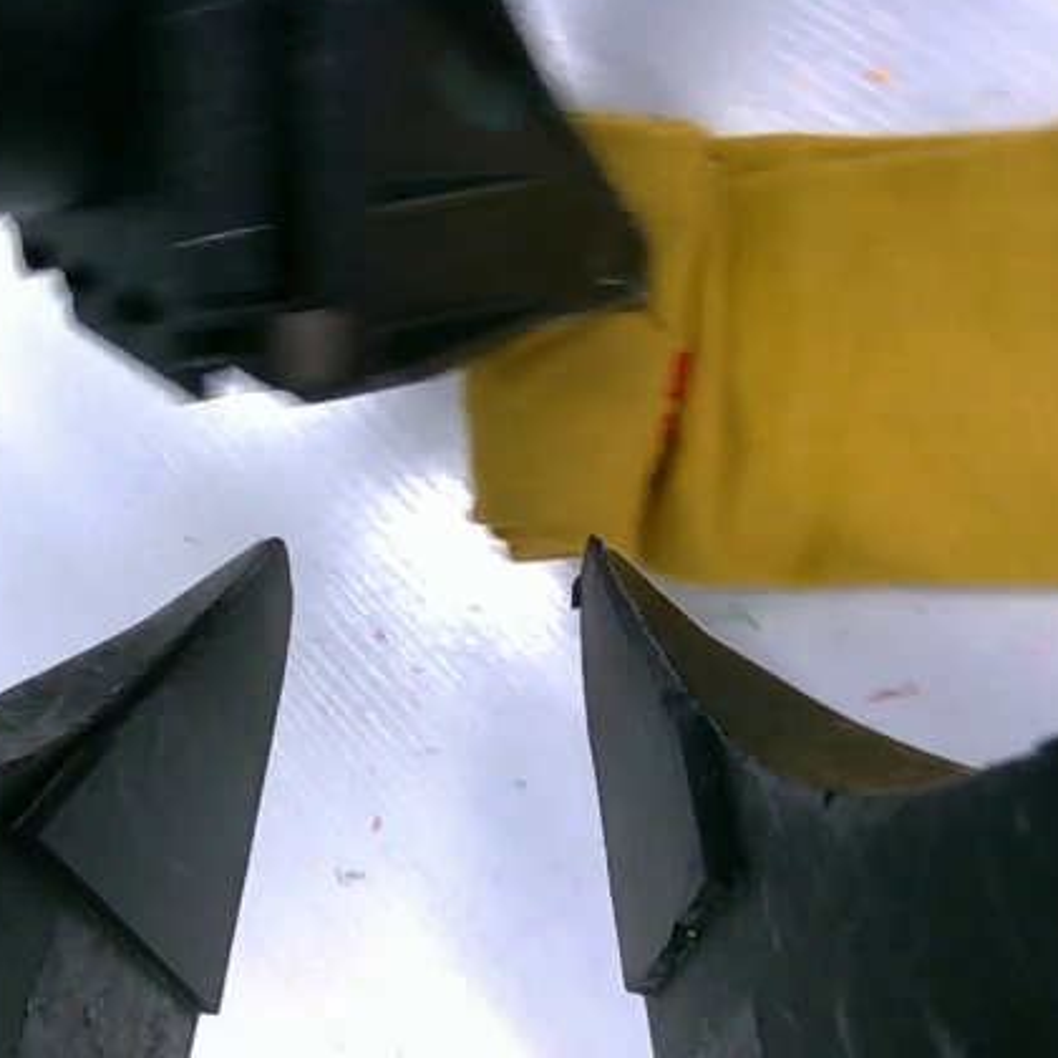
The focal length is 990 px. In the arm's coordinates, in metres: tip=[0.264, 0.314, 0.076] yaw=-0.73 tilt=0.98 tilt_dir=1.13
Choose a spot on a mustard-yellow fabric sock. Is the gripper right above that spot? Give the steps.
Mustard-yellow fabric sock: pixel (953, 358)
Where the gripper would land: (548, 551)
Error right in the image ≈ 0.074 m
Error up in the image ≈ 0.036 m
Image right, in the arm's axes = (cos(yaw), sin(yaw)) = (cos(-0.73), sin(-0.73)) = (0.745, -0.667)
Image up, in the arm's axes = (-sin(yaw), cos(yaw)) = (0.667, 0.745)
Move = error right × image right + error up × image up = 0.074 × (0.745, -0.667) + 0.036 × (0.667, 0.745) = (0.079, -0.023) m
Target = tip + move = (0.264, 0.314) + (0.079, -0.023) = (0.343, 0.291) m
Length of the move = √(0.079² + (-0.023)²) = 0.082 m
Lined up (within 0.02 m)? 0.082 ≥ 0.02, so no
